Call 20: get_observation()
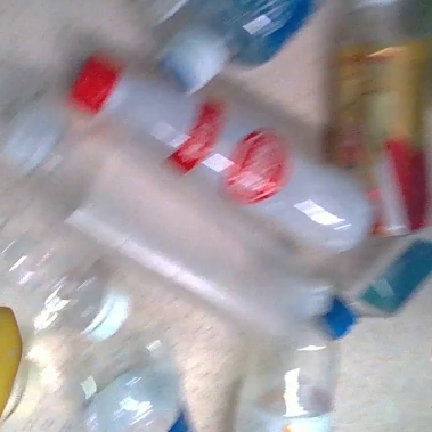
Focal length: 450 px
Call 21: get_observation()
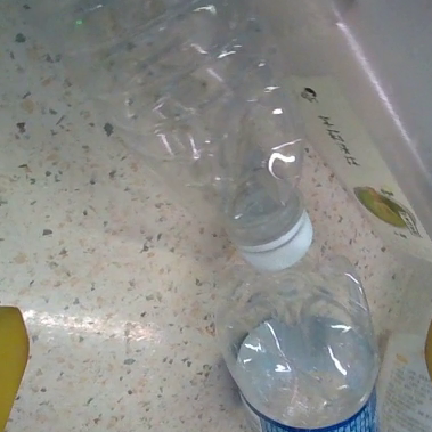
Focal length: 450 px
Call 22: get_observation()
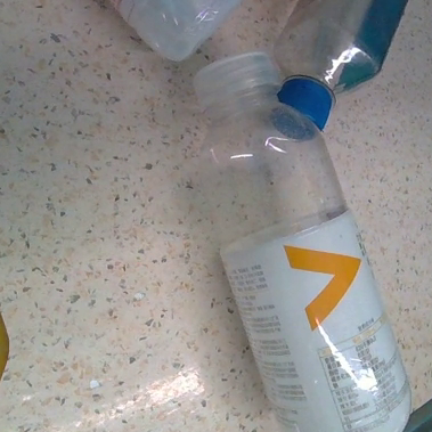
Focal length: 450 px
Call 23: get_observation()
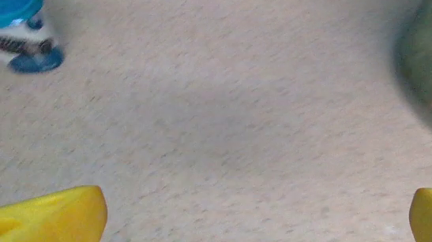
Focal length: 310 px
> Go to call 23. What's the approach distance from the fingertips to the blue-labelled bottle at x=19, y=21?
About 21.4 cm.
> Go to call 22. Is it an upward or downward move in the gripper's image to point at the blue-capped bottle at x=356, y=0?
Up.
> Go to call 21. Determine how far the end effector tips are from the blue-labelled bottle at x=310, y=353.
About 8.1 cm.
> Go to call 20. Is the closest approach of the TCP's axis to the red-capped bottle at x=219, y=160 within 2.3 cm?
No.
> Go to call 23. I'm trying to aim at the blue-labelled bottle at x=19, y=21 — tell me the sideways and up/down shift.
22.5 cm left, 0.2 cm up.
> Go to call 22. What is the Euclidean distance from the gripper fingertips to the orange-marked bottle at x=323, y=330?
About 10.4 cm.
